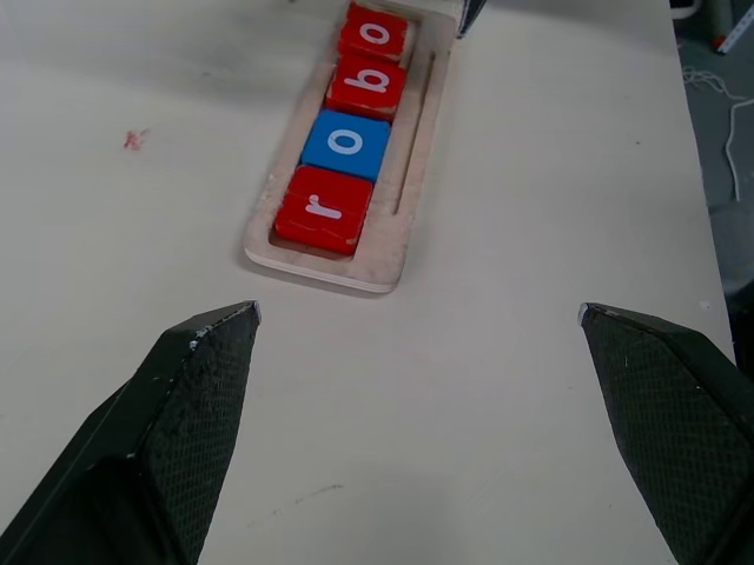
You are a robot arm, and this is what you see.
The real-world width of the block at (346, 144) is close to 31 millimetres.
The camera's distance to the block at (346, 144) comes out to 191 millimetres.
